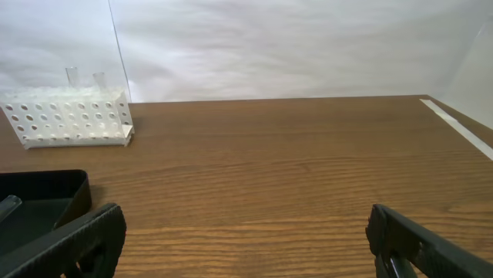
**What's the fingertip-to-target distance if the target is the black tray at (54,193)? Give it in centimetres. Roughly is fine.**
35 cm

